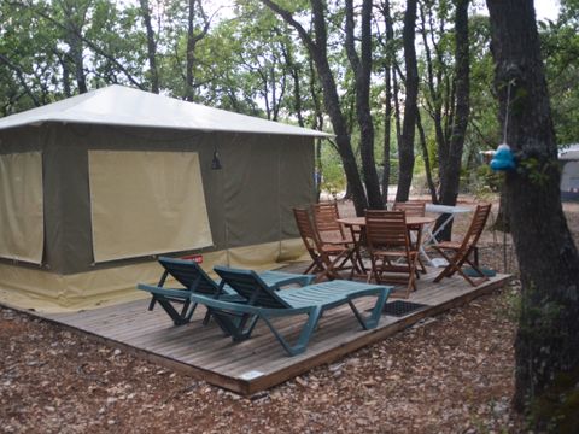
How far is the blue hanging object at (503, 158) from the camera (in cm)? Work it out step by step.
Endpoints: (503, 143), (502, 170)
Physical size ≈ 13.0 cm
Size in pixels = √((503 - 502)² + (170 - 143)²) = 27 px
Focal length ≈ 570 px
Depth = focal length · physical size / size in pixels = 570 · 13.0 / 27 = 274.4 cm
